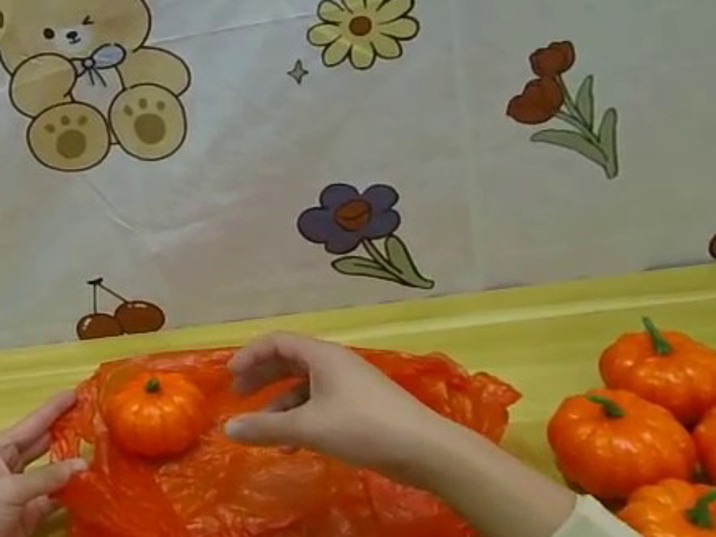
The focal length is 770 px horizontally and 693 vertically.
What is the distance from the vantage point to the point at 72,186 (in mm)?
716

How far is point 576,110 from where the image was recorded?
2.388 ft

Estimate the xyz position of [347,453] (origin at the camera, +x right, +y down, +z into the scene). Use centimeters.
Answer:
(-0.9, 11.4, 46.7)

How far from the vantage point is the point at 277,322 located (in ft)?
2.568

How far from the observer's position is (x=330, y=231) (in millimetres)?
767

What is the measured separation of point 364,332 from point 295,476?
0.180 meters

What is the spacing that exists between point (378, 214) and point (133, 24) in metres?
0.304

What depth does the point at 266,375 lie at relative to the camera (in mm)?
559

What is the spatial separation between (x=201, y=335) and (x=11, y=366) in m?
0.220

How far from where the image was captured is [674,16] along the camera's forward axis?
694 mm

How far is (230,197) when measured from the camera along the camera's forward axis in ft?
2.406

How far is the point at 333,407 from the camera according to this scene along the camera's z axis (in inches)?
18.65

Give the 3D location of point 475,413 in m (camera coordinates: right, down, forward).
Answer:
(0.076, 0.110, 0.602)

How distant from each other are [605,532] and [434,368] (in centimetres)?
22.2

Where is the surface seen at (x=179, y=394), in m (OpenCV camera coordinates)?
(-0.146, 0.118, 0.649)

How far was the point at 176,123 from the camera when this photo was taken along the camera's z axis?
691mm
